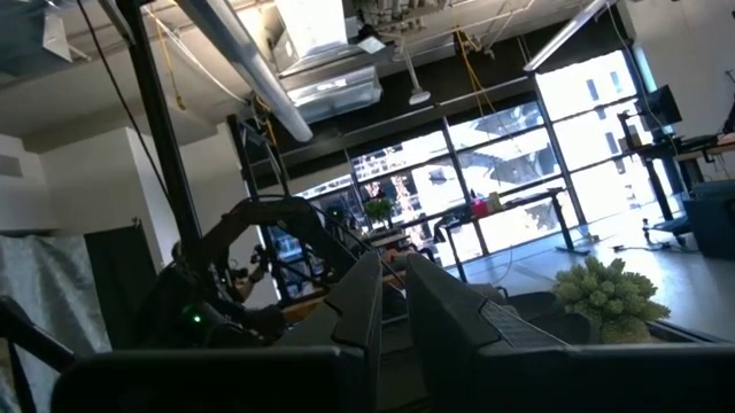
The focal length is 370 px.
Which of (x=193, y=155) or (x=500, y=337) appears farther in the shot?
(x=193, y=155)

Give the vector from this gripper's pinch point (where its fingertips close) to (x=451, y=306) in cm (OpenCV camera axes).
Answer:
(0.6, 0.1, -3.6)

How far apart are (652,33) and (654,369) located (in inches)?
190.25

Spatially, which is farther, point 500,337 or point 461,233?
point 461,233

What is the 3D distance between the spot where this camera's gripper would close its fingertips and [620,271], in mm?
542

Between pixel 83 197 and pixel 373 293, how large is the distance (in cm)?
407.7

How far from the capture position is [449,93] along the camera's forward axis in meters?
4.037

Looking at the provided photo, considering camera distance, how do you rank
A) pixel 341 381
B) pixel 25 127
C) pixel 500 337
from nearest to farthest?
1. pixel 341 381
2. pixel 500 337
3. pixel 25 127

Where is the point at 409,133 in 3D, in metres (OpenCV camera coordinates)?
(0.469, -0.777, 4.078)

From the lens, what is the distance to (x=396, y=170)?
4056mm

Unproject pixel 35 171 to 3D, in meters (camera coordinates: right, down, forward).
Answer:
(-2.876, -0.289, 3.206)

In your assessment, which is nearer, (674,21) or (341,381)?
(341,381)

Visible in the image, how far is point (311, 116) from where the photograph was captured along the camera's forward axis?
12.848ft

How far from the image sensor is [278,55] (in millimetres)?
3035

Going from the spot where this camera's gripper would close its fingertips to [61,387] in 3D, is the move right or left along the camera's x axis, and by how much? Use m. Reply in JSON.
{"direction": "left", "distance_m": 0.038}

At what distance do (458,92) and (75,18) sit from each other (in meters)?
3.295

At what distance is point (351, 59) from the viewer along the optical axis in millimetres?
3314

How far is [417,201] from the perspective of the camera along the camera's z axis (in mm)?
4034

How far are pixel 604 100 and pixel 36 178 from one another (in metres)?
5.556

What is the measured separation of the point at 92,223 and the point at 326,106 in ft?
7.844

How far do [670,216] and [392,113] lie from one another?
2809mm

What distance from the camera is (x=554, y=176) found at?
399.3 centimetres

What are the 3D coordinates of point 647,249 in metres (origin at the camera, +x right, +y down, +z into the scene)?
(2.451, 0.391, 3.226)

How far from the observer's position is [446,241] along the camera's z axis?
12.735 feet

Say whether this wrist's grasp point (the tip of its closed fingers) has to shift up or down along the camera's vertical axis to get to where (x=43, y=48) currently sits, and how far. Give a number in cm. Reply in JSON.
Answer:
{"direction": "up", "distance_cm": 89.2}

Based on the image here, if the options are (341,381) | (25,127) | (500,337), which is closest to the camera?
(341,381)

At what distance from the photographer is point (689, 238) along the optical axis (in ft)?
10.135
